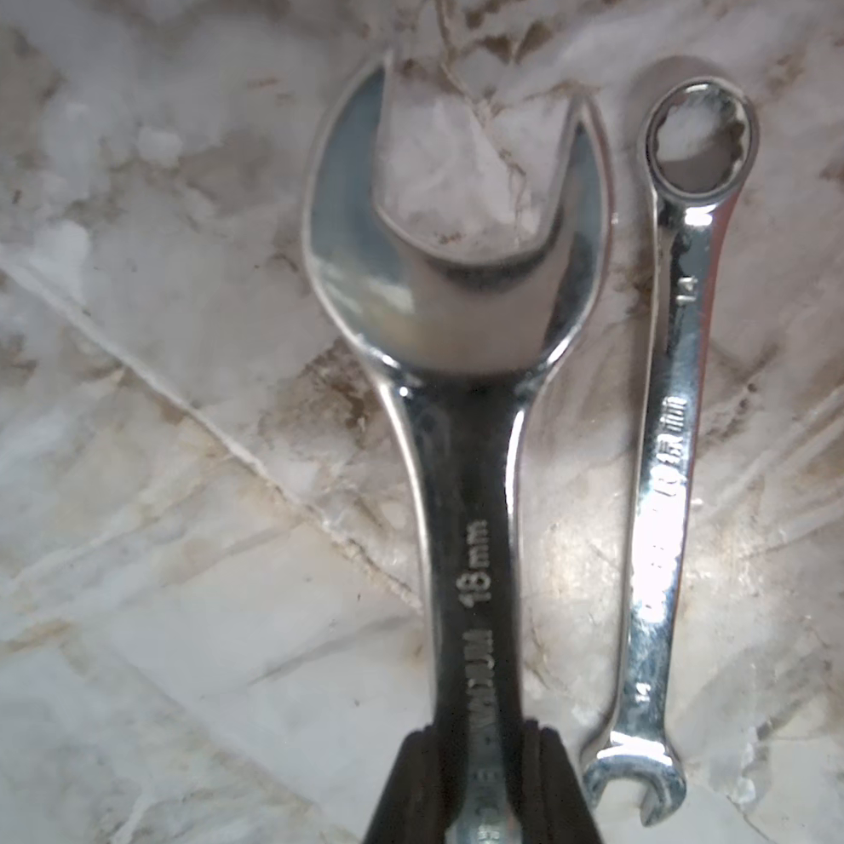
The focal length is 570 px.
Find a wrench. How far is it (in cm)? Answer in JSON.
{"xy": [693, 186], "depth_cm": 11.9}
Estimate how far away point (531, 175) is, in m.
0.12
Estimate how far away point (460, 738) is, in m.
0.09
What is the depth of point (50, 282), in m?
0.14
